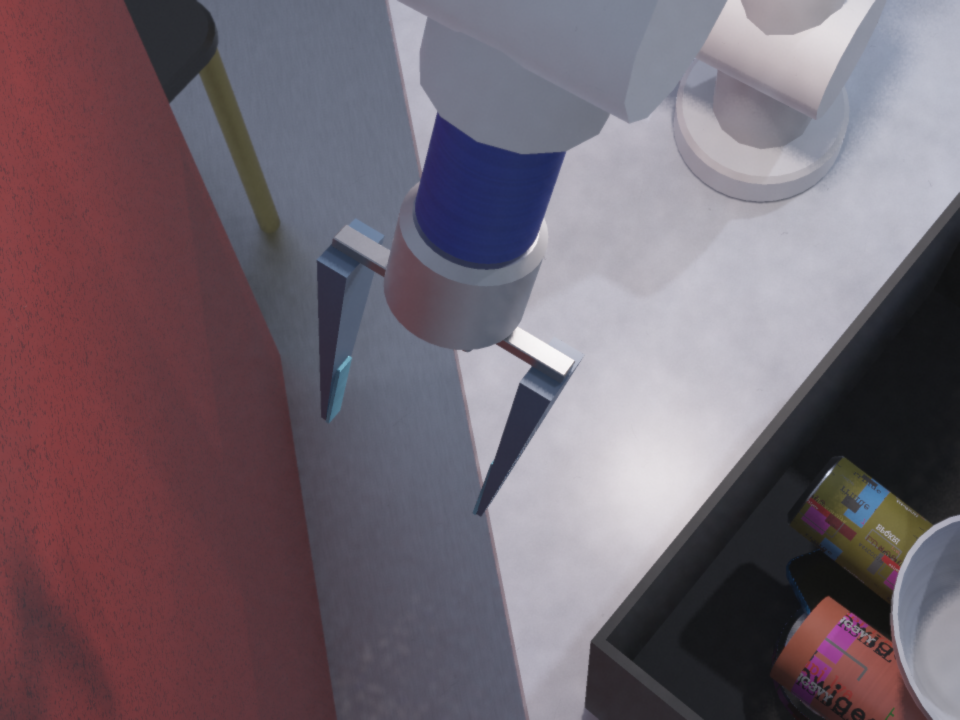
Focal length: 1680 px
Check whether the distance from the camera to the point at [575, 407] exceeds 2 meters.
Options: Yes | No
-> No
In this picture, how far from the camera is the point at [712, 145]?
Options: 1.16 meters | 1.80 meters
-> 1.16 meters
what is distance of the point at [723, 580] to the camera
Options: 2.13 meters | 1.09 meters
-> 1.09 meters
is the point at [520, 265] closer than 1.2 meters to the camera
Options: No | Yes
-> Yes
whether the point at [763, 685] is farther from the viewer than the point at [29, 692]
Options: Yes | No
-> Yes
In this picture, how far from the camera is the point at [656, 548]?
Options: 2.06 meters | 0.59 meters | 1.10 meters
-> 1.10 meters
